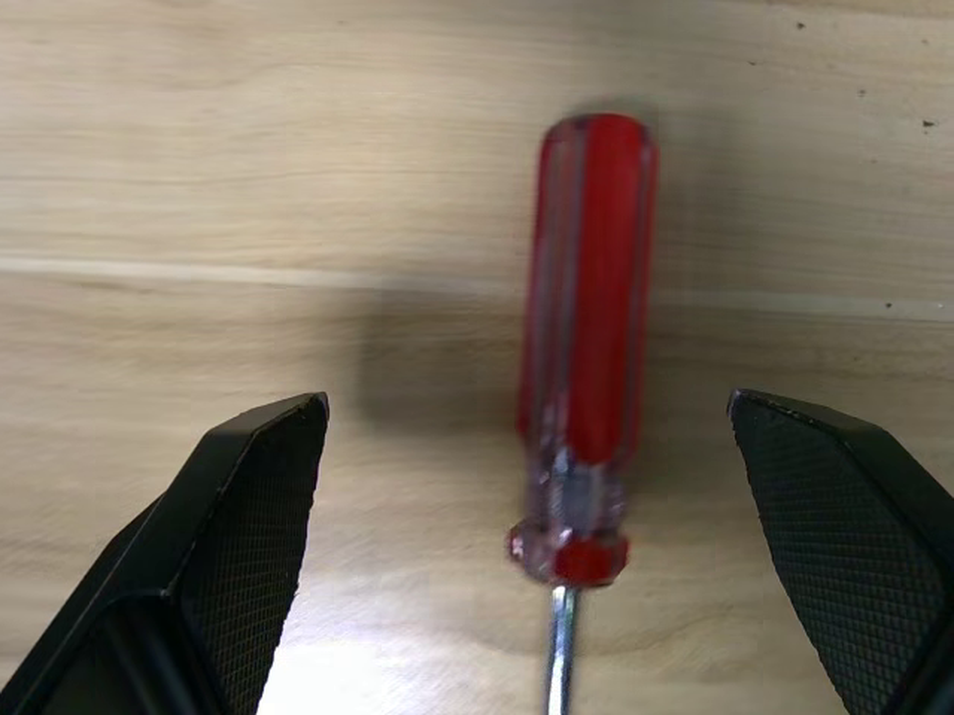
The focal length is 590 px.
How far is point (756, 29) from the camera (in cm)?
12.4
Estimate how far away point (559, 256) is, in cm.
10.2
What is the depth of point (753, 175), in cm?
11.9
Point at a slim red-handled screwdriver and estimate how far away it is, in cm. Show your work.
Pixel: (585, 343)
Edges: (518, 409), (640, 418)
Span in pixels = √((640 - 518)² + (418 - 409)²) = 122 px
Actual span ≈ 2.2 cm
Depth = focal length × actual span / span in pixels = 590 × 2.2 / 122 = 10.6 cm
